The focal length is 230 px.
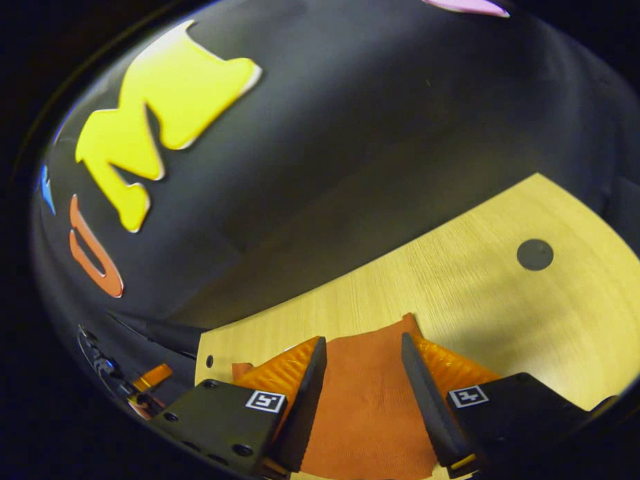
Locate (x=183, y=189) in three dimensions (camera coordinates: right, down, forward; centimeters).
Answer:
(-19.2, -7.7, 25.7)

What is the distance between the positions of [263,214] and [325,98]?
185 mm

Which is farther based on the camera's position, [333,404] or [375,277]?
[375,277]

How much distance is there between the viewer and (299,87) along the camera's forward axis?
7.19 inches

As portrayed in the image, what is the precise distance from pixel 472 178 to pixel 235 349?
25.92 inches

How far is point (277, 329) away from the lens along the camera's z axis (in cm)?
43.4

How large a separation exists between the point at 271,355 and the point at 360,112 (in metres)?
0.487

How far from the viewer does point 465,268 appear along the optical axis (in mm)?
263

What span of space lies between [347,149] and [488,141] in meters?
0.217

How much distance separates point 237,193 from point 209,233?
9.4 centimetres

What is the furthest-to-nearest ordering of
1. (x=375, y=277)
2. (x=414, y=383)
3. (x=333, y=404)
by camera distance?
(x=375, y=277), (x=333, y=404), (x=414, y=383)

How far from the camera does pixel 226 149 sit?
0.753 ft

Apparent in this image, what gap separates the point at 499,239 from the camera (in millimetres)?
248

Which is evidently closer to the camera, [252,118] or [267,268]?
[252,118]

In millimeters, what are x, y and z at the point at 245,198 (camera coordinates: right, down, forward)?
(-100, -62, 278)

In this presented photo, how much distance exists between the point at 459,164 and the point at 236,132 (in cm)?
29.9

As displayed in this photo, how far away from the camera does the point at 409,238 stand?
14.38 inches

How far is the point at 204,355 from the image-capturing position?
0.550 metres

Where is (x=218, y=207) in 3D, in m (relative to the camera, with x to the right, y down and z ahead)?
(-0.144, -0.050, 0.287)

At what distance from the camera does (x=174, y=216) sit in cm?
28.0

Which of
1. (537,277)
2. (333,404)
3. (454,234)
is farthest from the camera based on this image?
(454,234)

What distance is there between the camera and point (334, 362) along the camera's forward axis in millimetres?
296

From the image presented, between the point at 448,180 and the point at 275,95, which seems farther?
the point at 448,180
